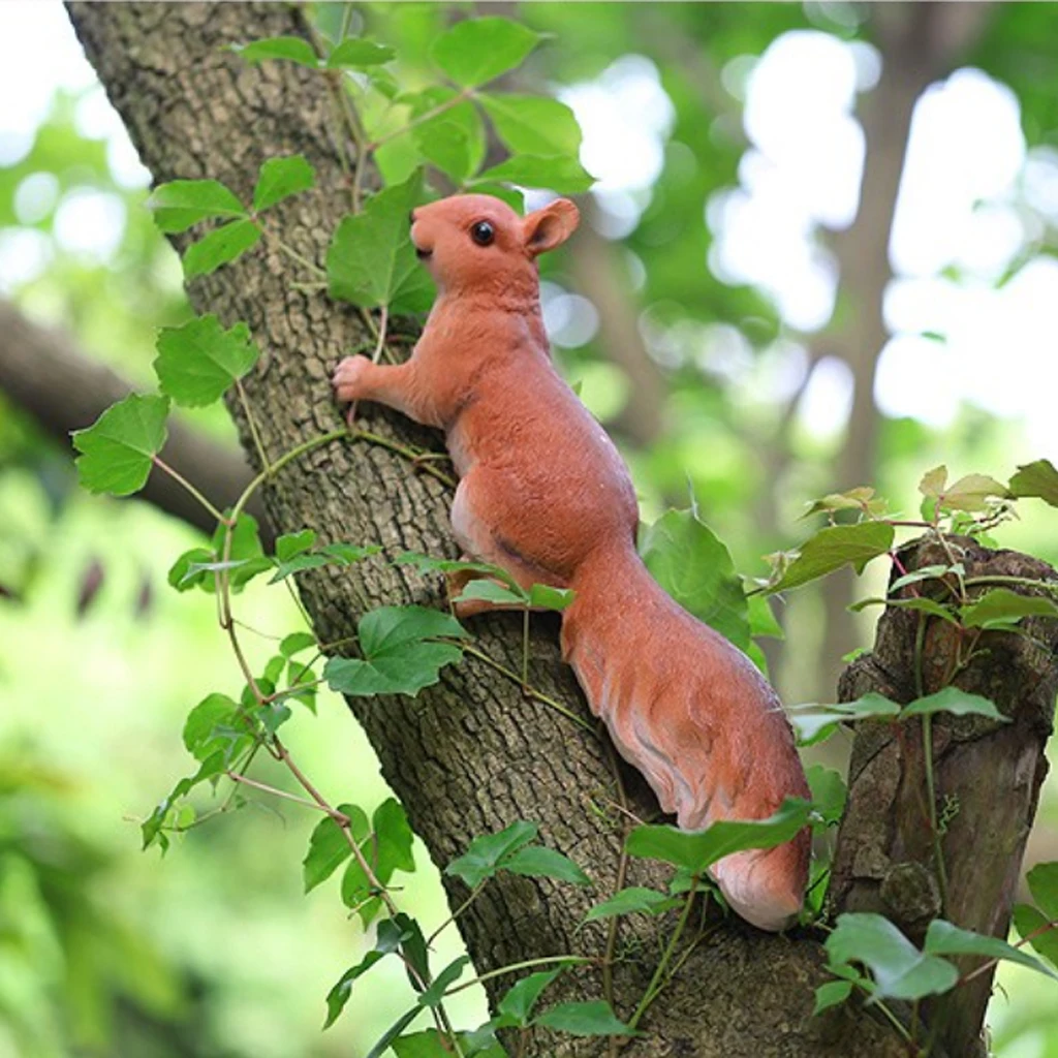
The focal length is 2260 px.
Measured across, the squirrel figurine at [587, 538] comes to 0.088 m.
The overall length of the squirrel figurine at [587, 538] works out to 0.385 m.
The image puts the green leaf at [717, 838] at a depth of 0.908 m.
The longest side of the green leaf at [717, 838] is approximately 0.073 m.
